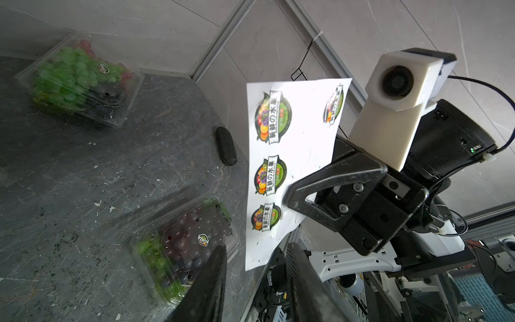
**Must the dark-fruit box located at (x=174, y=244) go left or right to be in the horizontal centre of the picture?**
right

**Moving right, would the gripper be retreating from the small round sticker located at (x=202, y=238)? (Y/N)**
Y

